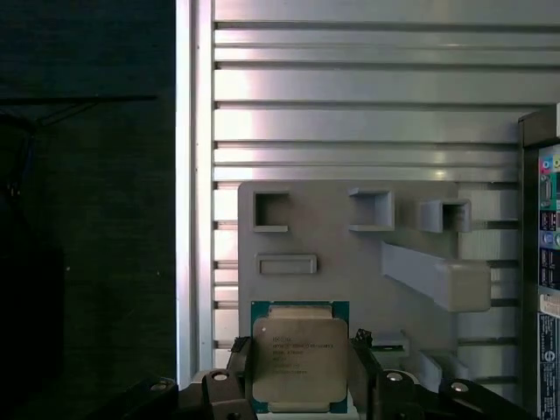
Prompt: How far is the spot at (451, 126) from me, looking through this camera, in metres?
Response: 0.345 metres

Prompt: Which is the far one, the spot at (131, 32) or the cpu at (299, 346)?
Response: the spot at (131, 32)

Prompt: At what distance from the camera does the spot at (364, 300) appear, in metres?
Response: 0.341 metres

